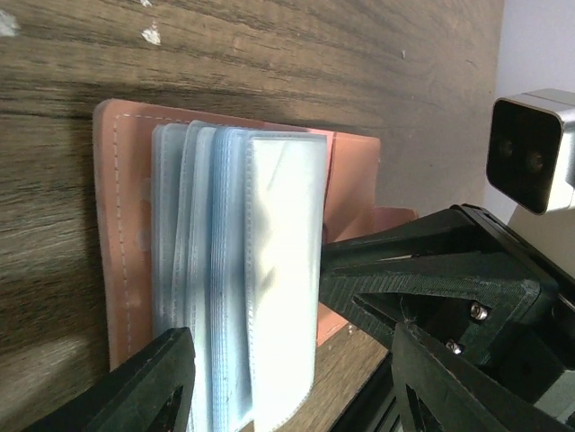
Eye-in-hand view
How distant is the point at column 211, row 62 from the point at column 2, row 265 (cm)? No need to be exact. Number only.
8

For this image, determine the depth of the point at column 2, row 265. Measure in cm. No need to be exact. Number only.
7

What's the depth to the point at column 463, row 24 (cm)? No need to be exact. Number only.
36

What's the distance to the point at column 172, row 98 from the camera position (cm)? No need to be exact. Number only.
10

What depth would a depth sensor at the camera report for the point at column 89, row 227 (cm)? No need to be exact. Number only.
9

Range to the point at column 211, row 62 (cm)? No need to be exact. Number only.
11

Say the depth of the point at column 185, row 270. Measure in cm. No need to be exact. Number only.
9

